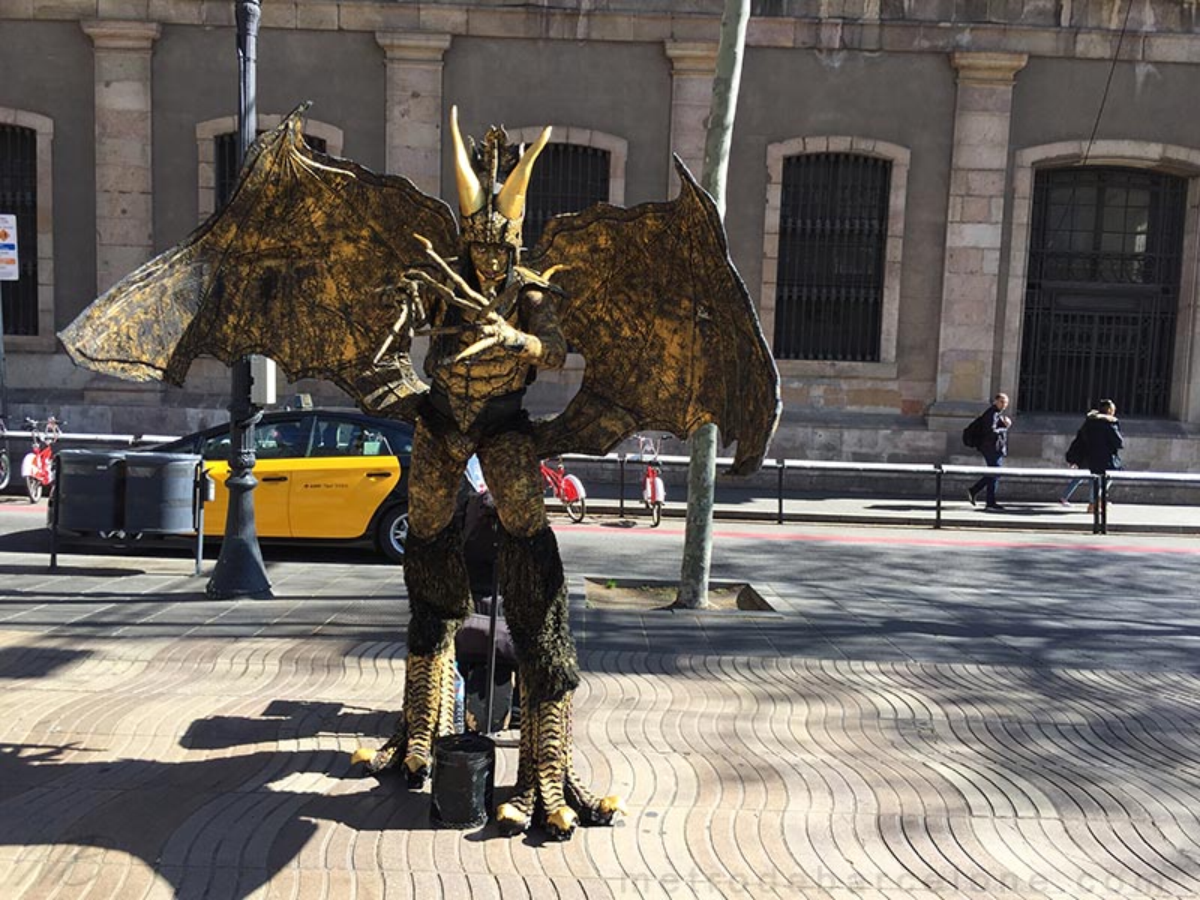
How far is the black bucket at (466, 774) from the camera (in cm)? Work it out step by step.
Edge pixels: (465, 731), (460, 829)
Physical span ≈ 40.0 cm
Apparent span = sqrt((465 - 460)^2 + (829 - 731)^2) = 98 px
Focal length ≈ 1030 px
Distance from the camera = focal length * physical span / apparent span = 1030 * 40.0 / 98 = 420.4 cm
